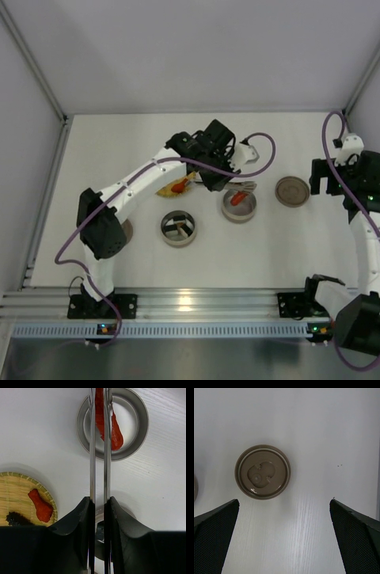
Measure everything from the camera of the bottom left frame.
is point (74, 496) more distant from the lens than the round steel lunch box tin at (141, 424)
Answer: Yep
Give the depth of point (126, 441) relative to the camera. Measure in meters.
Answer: 0.278 m
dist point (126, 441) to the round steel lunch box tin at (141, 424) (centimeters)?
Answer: 3.8 cm
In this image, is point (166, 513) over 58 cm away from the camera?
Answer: Nope
